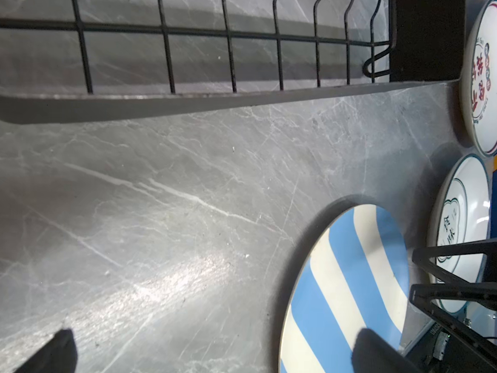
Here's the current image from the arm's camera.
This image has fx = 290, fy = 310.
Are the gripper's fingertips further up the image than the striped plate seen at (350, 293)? no
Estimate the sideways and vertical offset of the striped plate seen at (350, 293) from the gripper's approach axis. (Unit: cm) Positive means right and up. 12.6, -12.2
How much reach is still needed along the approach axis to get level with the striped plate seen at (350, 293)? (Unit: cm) 13.7
